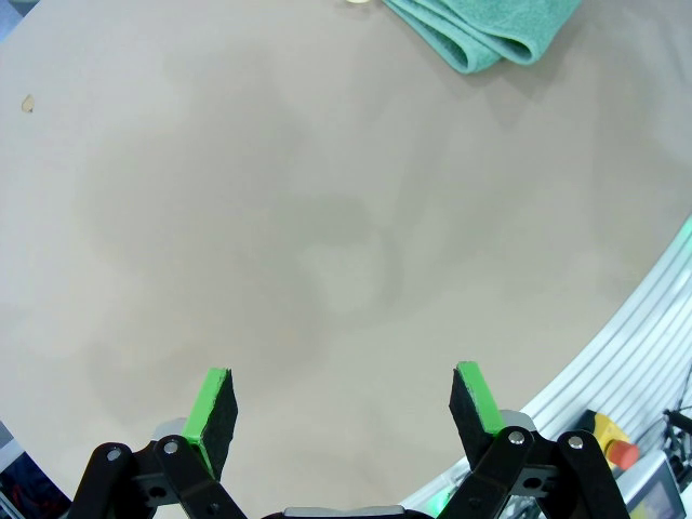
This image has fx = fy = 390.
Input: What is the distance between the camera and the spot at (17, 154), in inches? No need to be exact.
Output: 10 inches.
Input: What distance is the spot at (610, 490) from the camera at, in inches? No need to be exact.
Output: 3 inches.
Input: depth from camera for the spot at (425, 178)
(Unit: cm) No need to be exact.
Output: 28 centimetres.
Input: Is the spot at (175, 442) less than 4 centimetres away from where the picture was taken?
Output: No.
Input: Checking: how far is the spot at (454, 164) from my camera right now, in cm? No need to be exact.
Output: 28 centimetres.
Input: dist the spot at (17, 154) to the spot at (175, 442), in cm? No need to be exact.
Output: 33 centimetres.
